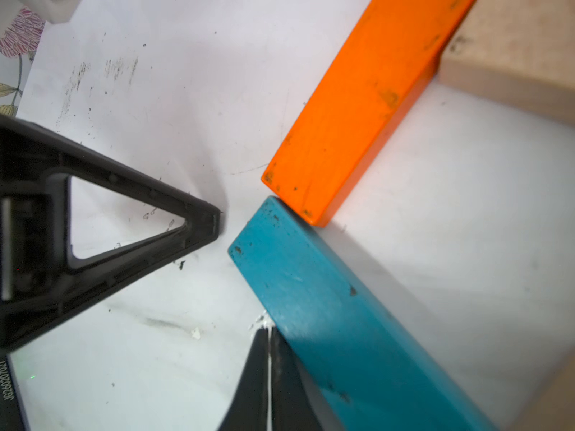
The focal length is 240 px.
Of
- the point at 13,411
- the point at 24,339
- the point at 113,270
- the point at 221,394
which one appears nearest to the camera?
the point at 24,339

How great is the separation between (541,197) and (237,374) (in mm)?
118

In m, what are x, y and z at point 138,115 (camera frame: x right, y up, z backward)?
(-0.107, 0.067, -0.161)

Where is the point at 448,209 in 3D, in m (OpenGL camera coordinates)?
(0.049, 0.002, -0.078)

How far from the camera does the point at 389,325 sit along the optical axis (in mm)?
74

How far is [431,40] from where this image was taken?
0.07m

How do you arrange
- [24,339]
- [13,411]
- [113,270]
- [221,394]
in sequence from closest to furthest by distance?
1. [24,339]
2. [113,270]
3. [221,394]
4. [13,411]

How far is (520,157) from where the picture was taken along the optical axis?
0.07m

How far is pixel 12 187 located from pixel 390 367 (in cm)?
11.4

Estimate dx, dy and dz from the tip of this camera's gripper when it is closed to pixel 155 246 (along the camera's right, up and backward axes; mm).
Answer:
(-49, 35, -1)

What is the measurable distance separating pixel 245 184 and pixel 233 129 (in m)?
0.03

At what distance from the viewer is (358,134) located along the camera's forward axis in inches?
3.12

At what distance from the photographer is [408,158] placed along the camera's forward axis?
0.08 m

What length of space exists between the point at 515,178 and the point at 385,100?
41 millimetres

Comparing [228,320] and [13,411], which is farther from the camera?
[13,411]

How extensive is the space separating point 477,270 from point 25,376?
32.4cm

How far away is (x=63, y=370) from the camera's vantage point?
0.17 meters

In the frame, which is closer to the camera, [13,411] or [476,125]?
[476,125]

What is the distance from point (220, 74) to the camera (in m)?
0.13

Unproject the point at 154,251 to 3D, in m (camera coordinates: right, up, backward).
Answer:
(-0.056, -0.014, -0.096)

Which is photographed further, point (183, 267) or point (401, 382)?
point (183, 267)

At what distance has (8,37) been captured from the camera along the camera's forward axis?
30.6 centimetres

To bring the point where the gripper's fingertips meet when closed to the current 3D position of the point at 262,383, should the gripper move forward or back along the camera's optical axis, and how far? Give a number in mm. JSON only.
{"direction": "back", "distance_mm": 25}

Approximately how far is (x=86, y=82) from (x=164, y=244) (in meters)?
0.22

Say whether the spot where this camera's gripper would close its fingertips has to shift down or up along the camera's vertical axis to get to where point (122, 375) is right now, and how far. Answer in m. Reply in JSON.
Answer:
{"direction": "down", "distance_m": 0.041}

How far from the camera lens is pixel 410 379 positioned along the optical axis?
6.6 centimetres

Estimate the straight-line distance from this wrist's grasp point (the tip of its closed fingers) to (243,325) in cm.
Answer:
1.6
